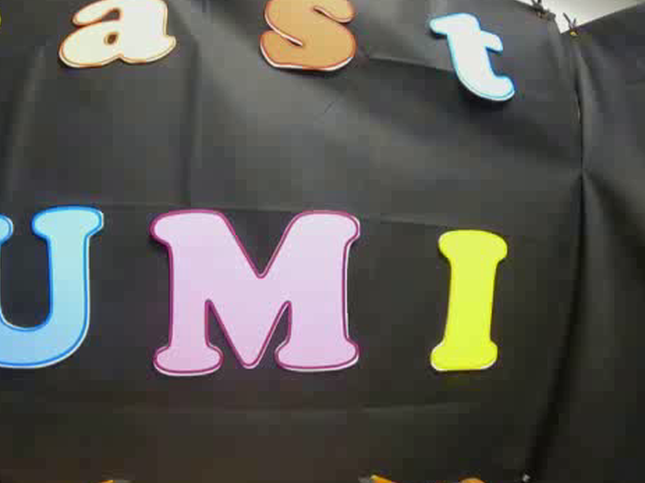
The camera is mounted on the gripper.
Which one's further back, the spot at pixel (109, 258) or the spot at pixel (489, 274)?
spot at pixel (489, 274)
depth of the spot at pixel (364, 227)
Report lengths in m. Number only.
0.848
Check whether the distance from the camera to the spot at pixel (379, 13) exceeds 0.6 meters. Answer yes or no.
yes
